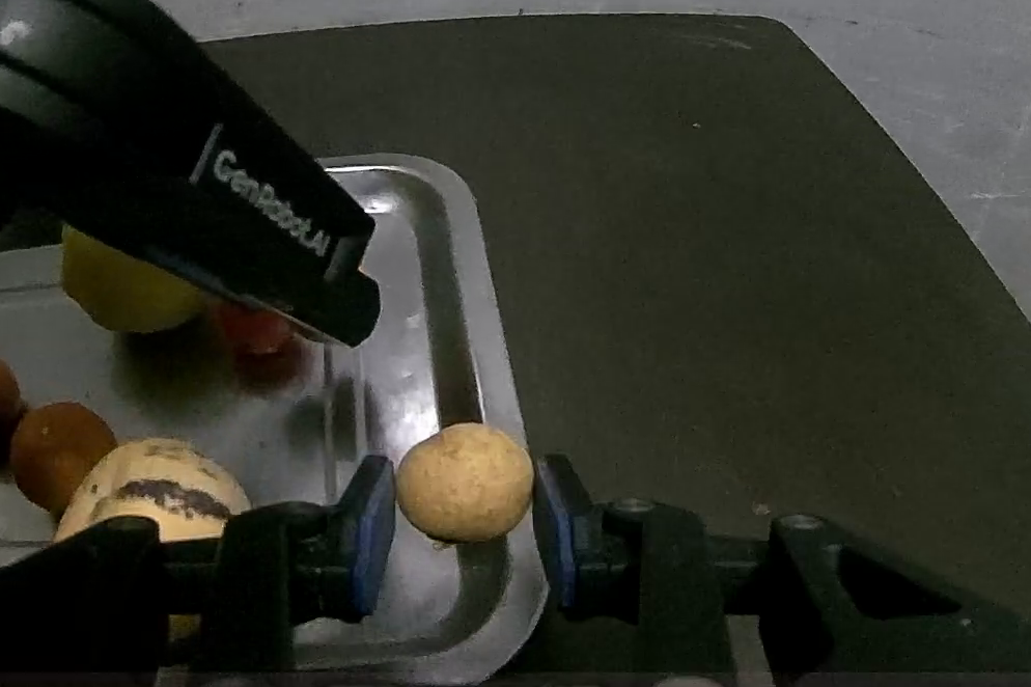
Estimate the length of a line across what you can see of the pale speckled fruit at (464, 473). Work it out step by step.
Actual span ≈ 2.1 cm
Edges: (464, 423), (464, 542)
Span in the image = 542 - 423 = 119 px
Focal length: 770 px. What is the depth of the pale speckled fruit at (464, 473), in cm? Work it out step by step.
Depth = focal length × actual span / span in the image = 770 × 2.1 / 119 = 13.6 cm
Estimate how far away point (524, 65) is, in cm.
38.4
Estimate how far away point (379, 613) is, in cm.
20.2
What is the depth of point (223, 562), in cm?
8.2
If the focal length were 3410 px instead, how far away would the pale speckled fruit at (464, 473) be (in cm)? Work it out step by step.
Depth = focal length × actual span / span in the image = 3410 × 2.1 / 119 = 60.2 cm
